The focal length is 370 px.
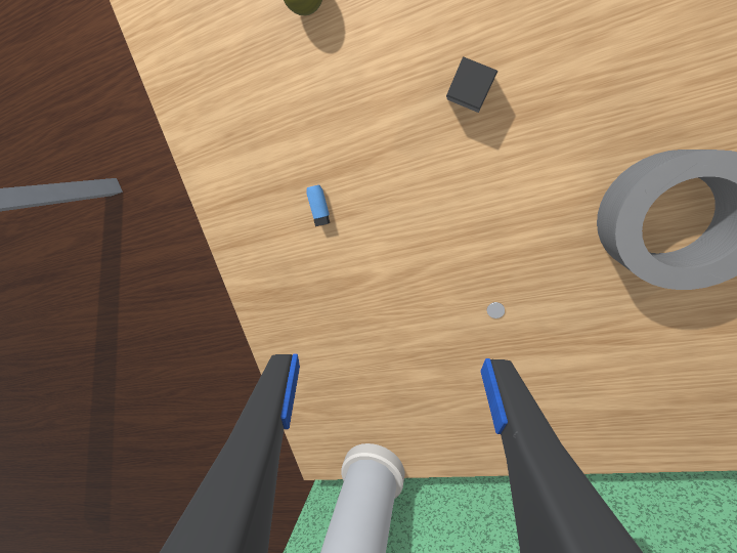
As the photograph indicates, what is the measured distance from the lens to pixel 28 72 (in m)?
1.482

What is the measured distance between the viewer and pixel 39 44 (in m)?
1.430

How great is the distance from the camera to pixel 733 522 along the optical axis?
40.0 cm

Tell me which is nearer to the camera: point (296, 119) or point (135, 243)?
point (296, 119)

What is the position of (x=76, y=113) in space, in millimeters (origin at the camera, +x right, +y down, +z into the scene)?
(-1189, -664, 1491)

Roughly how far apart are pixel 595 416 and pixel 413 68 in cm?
43.3

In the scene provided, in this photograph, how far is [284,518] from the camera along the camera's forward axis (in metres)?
2.010

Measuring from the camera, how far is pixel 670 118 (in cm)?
32.1

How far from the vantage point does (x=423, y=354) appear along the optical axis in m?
0.455

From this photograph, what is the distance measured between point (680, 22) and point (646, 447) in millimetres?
430

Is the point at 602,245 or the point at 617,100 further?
the point at 602,245

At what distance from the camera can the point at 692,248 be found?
0.341 meters

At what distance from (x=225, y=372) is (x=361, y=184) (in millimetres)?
1617

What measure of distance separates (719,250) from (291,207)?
0.413m

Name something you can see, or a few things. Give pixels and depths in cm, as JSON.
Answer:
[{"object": "coin", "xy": [495, 310], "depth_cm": 41.2}, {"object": "block", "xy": [471, 84], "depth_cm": 32.0}, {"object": "plug", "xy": [318, 205], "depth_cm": 40.7}]

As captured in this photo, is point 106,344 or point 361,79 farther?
point 106,344

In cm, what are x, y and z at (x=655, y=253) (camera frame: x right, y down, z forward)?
(28.0, -2.2, 35.7)

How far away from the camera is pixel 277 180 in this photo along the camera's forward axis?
1.395ft
